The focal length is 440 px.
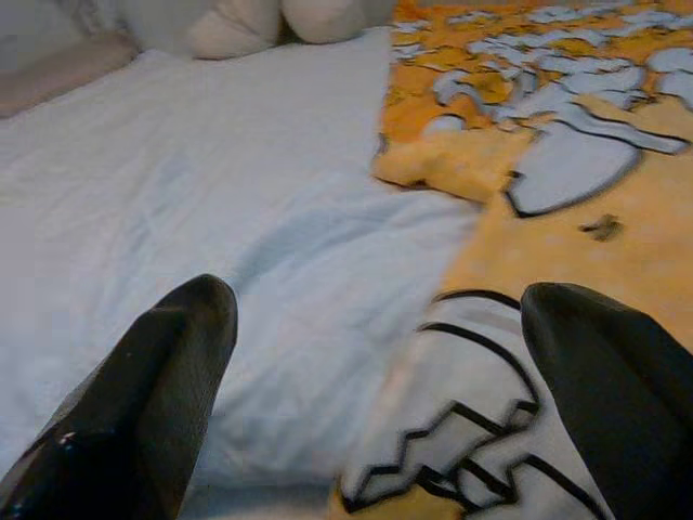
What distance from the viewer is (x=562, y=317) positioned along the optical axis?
8.8 centimetres

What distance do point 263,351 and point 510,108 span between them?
44.9 cm

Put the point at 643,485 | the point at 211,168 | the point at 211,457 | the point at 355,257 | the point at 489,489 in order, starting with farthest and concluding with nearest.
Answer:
the point at 211,168, the point at 355,257, the point at 211,457, the point at 489,489, the point at 643,485

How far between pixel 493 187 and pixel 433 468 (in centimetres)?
21.3

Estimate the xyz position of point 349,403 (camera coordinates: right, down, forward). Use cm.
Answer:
(0.2, 9.1, 27.3)

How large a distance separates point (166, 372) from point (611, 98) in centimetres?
63.1

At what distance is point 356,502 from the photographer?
249mm

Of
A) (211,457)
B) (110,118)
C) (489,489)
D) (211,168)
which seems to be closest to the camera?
(489,489)

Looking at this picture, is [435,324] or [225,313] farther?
[435,324]

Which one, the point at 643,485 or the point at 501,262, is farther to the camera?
the point at 501,262

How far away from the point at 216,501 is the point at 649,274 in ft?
1.049

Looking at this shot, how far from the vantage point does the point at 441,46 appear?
0.901 meters

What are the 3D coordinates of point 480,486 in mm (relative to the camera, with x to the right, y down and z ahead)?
(75, 128, 244)

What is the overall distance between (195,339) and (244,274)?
11.54 inches

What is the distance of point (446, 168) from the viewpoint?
1.295 ft

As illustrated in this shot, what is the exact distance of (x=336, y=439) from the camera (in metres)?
0.266

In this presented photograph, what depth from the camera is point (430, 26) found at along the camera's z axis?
1.072m

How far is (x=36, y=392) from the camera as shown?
1.053 feet

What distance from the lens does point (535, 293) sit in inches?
3.98

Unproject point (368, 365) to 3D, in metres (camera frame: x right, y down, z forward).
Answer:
(0.015, 0.071, 0.286)

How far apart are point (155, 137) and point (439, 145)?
489mm

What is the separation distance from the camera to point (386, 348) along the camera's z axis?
0.959ft

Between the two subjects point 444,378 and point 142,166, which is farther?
point 142,166
